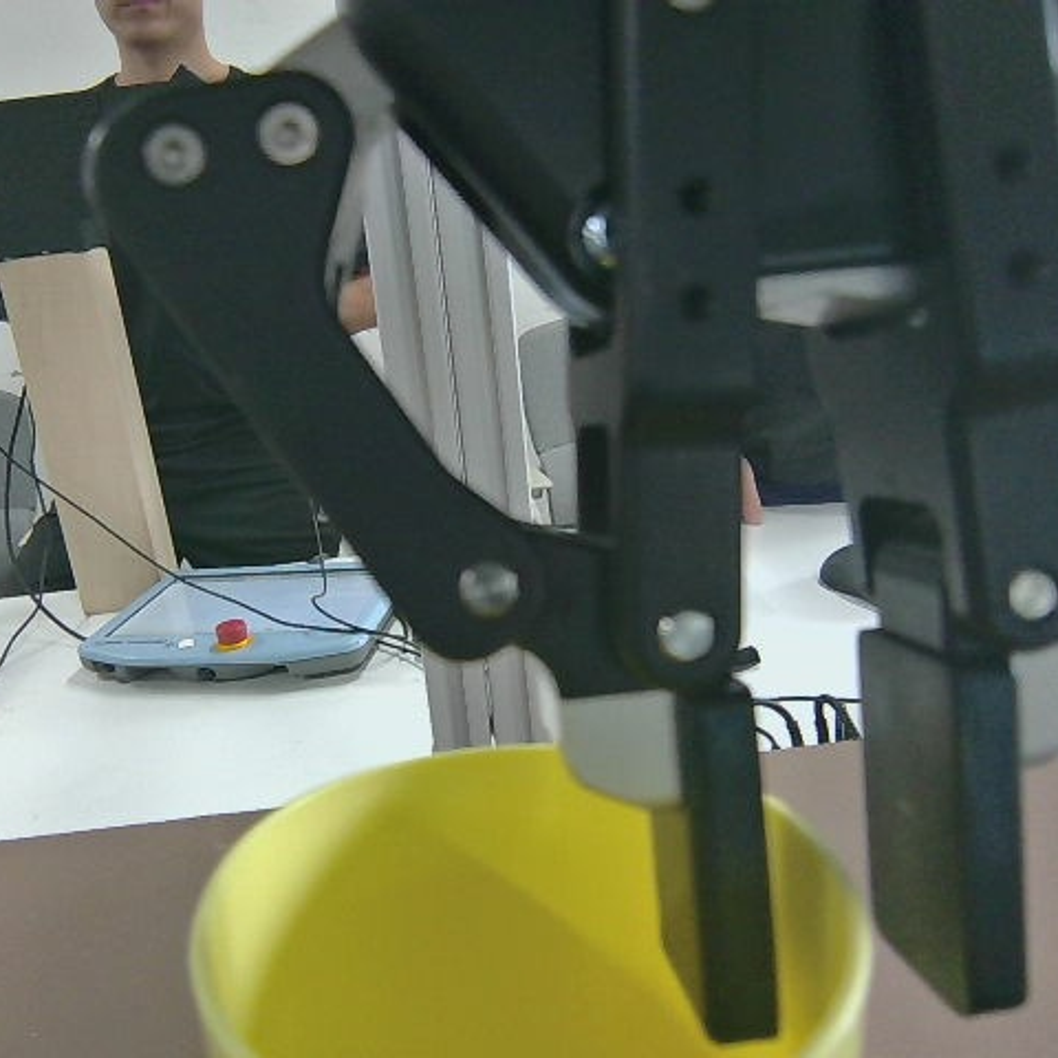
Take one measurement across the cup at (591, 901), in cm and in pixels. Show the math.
Physical span ~ 8.5 cm
Edges: (201, 901), (860, 901)
Apparent span = 860 - 201 = 659 px
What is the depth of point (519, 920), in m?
0.162
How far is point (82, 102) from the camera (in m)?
1.010
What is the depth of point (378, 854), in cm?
15.7
